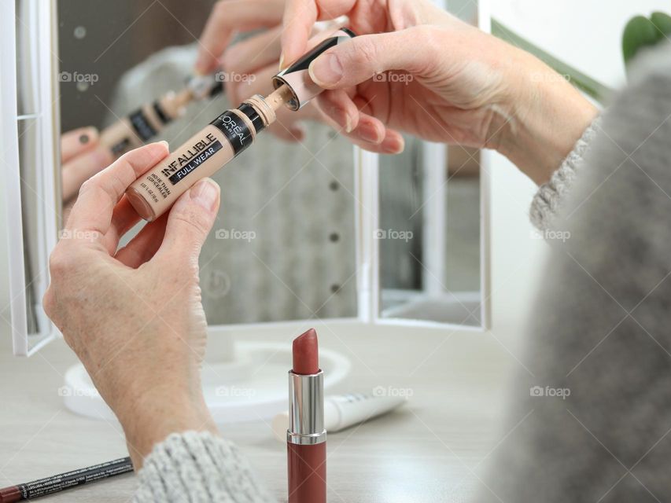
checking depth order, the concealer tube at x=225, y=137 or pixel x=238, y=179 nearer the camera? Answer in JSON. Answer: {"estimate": "concealer tube at x=225, y=137"}
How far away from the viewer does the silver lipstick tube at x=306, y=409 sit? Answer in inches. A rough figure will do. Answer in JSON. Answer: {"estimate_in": 19}
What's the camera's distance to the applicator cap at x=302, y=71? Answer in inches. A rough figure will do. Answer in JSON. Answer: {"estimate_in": 20}
